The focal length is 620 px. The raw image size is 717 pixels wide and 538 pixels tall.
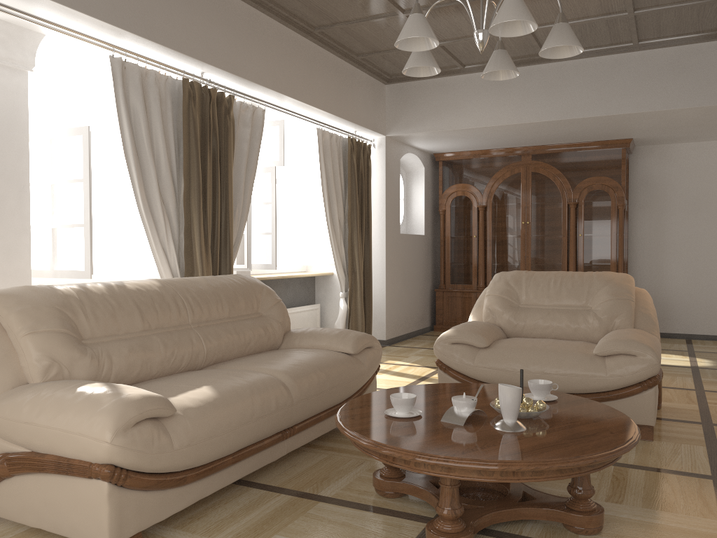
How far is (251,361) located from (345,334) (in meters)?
0.68

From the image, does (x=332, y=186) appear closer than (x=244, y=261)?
No

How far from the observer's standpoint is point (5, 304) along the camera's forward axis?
246 cm

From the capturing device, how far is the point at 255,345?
3.52 meters

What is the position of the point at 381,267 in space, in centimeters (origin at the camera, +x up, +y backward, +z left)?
(1, -685, -25)

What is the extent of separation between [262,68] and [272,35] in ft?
1.06

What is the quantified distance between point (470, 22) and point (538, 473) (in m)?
4.08

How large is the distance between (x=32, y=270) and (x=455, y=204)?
17.2ft

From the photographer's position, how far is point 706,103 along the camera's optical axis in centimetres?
542

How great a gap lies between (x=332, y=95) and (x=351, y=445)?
3.49m

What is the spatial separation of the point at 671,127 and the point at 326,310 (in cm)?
414

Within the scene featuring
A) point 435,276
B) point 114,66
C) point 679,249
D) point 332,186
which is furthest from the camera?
point 435,276

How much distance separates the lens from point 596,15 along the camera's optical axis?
4918 mm

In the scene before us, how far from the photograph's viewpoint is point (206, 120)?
4290mm

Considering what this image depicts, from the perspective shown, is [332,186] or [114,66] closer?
[114,66]

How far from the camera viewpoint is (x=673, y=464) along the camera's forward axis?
3.03 metres

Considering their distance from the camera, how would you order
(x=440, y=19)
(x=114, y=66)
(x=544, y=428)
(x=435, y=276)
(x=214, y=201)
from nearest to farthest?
(x=544, y=428) < (x=114, y=66) < (x=214, y=201) < (x=440, y=19) < (x=435, y=276)

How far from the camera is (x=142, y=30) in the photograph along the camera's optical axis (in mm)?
3648

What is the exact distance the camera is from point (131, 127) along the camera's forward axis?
3.87m

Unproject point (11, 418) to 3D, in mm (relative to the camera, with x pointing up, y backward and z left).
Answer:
(-524, -2178, 1217)

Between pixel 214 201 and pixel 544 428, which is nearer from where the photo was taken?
pixel 544 428

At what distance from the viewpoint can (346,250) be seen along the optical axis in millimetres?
6465

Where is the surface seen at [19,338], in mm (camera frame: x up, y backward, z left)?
(-265, -2388, 1305)
